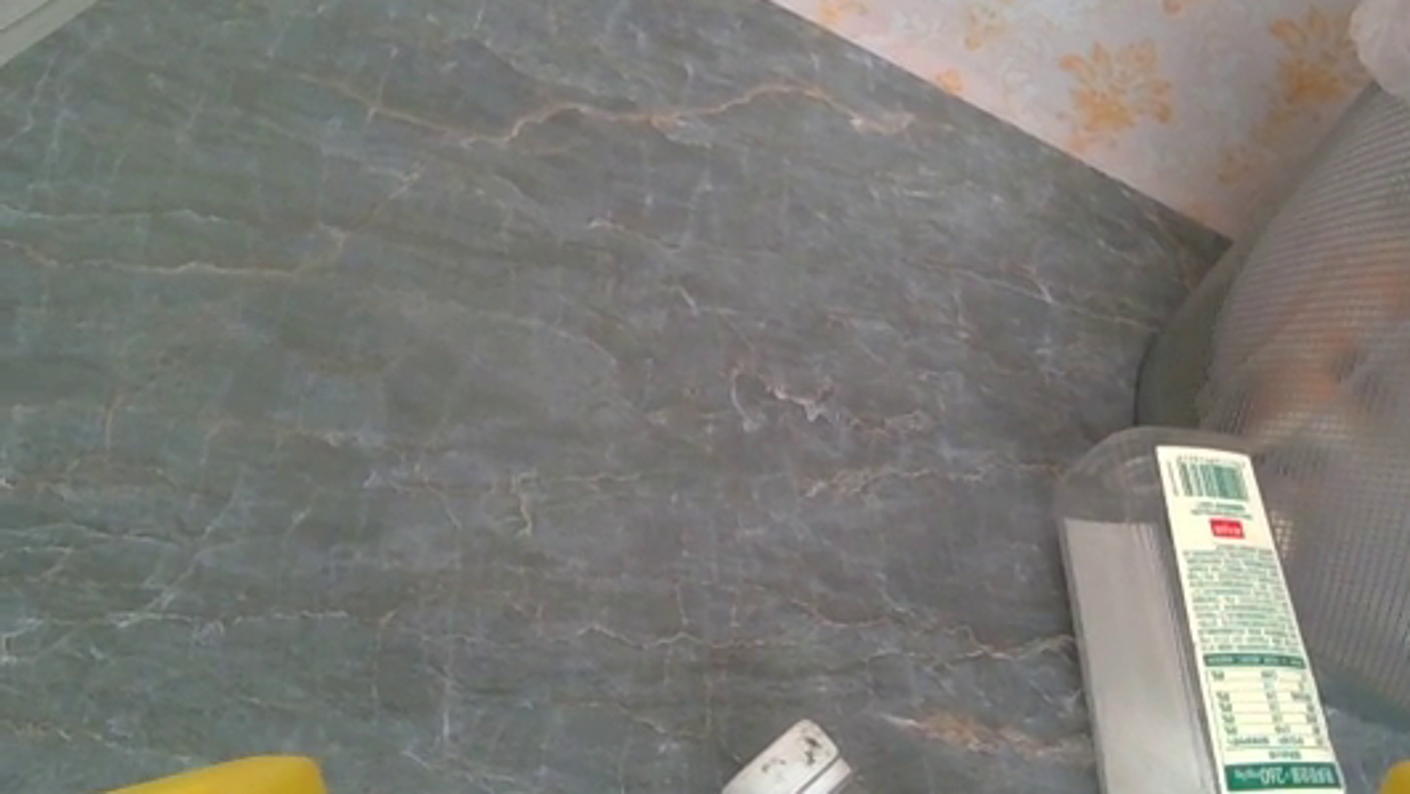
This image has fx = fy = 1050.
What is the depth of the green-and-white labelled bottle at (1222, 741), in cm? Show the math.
Actual span ≈ 6.7 cm
Endpoints: (1100, 762), (1325, 725)
Span in pixels = √((1325 − 1100)² + (762 − 725)²) = 228 px
Distance = focal length × actual span ÷ span in pixels = 1050 × 6.7 ÷ 228 = 30.9 cm
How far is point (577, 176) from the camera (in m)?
0.407
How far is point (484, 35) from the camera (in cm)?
43.1
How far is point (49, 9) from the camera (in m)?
0.371
